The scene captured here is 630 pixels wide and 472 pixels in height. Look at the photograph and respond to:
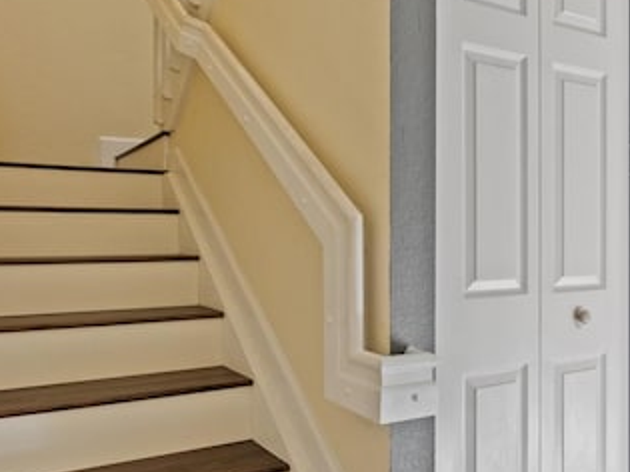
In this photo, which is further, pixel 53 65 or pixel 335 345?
pixel 53 65

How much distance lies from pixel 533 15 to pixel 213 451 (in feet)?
4.82

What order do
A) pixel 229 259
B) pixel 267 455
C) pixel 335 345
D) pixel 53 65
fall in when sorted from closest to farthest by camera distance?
pixel 335 345 → pixel 267 455 → pixel 229 259 → pixel 53 65

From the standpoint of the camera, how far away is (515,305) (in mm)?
1720

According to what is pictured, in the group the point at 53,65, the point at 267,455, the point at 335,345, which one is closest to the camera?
the point at 335,345

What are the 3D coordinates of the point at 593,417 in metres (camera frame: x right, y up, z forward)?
(0.79, -0.51, 1.88)

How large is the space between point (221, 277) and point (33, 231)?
2.51 feet

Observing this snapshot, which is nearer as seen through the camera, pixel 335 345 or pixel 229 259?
pixel 335 345

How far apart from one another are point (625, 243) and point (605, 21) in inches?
25.4

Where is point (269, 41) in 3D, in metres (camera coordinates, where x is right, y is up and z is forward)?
(-0.13, 0.58, 2.01)

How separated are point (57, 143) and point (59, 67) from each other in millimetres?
418

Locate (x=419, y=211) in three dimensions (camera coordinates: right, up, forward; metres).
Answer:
(0.24, 0.06, 1.54)

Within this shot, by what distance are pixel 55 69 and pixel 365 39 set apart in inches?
107

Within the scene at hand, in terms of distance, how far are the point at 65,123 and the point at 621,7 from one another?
2935 millimetres

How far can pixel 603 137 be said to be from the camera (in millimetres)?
1891

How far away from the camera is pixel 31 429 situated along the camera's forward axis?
1739 millimetres

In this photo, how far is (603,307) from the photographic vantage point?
190 cm

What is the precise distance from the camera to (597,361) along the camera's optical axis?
6.18ft

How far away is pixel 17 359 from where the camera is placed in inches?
76.8

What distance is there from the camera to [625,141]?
1934mm

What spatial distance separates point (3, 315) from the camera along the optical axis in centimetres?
221

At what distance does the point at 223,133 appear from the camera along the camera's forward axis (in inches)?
91.0

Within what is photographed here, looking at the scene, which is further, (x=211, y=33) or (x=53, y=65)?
(x=53, y=65)
